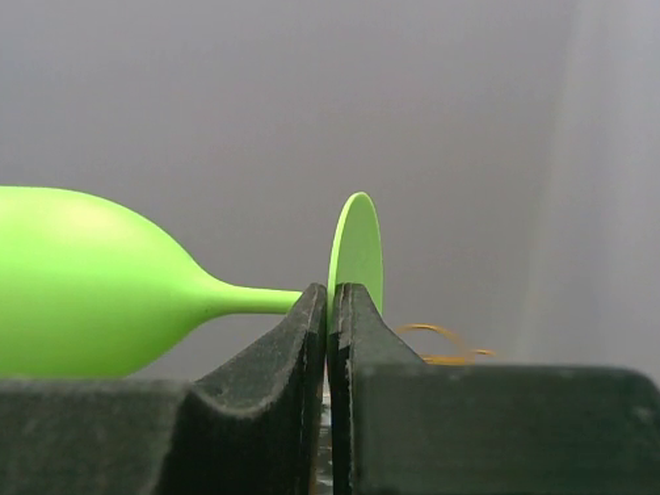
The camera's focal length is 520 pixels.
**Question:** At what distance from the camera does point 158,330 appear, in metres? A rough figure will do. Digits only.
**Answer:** 0.18

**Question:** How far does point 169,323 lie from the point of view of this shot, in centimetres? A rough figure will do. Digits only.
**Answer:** 18

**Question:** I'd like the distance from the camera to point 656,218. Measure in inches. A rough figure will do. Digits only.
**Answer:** 17

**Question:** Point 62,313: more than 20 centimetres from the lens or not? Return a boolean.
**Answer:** false

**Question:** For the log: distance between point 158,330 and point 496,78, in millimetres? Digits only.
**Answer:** 594

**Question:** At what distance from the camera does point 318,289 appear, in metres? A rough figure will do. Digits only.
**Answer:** 0.14

